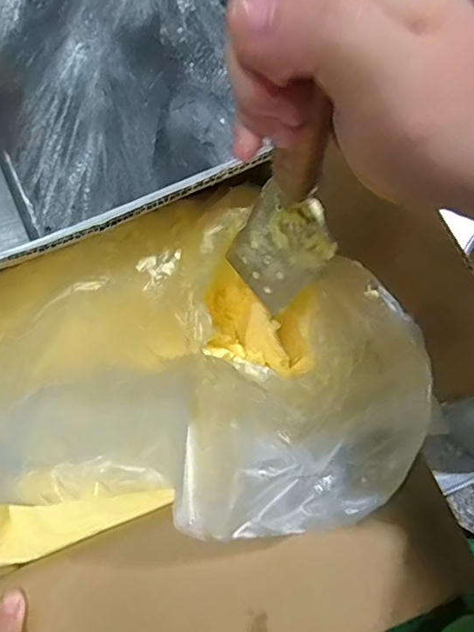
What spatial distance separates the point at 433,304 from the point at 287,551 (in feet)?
0.687

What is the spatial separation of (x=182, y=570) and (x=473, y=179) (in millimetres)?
330

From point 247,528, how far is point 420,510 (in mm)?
163

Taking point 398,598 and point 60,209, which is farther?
point 60,209

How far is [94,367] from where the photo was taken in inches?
12.12

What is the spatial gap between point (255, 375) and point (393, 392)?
0.107 metres

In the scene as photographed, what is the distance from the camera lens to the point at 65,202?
571 millimetres

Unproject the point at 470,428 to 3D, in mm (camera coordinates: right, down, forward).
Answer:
(245, 121, 575)

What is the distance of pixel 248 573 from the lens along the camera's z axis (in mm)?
373

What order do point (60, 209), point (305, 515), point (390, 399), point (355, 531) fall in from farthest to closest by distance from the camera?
point (60, 209), point (355, 531), point (390, 399), point (305, 515)

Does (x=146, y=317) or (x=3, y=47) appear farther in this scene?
(x=3, y=47)

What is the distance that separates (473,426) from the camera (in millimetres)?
575

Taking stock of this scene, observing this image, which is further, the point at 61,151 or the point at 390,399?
the point at 61,151

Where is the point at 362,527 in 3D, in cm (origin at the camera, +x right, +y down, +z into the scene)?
(9.0, 15.8, 38.8)

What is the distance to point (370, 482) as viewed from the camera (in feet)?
1.082

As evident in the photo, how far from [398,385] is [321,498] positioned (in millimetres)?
93

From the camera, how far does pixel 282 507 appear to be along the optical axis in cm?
31.2

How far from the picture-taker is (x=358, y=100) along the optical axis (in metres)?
0.141

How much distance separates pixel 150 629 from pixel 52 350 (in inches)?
8.58

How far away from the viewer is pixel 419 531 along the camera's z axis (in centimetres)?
39.5

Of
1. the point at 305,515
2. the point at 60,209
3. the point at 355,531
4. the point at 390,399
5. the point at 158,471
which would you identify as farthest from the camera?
the point at 60,209

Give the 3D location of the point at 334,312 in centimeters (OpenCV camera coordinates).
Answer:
(7.2, -0.3, 39.8)

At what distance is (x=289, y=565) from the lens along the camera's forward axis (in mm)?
378
